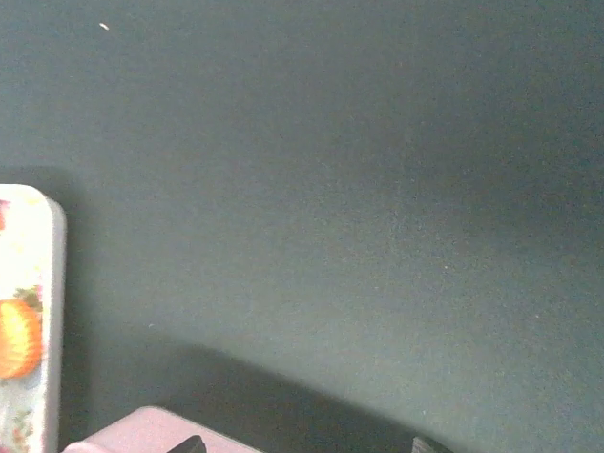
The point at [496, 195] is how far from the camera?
0.170 m

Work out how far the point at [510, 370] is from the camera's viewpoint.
0.167 m

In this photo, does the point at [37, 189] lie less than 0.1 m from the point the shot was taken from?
no

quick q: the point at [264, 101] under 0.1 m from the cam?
no

